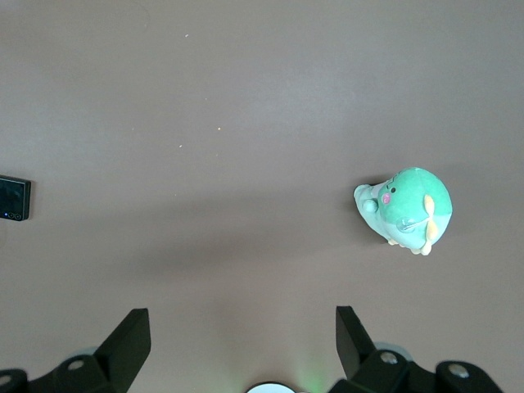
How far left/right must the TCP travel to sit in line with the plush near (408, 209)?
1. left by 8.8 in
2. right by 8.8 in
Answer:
2.
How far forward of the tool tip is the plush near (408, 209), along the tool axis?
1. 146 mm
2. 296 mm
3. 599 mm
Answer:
2.
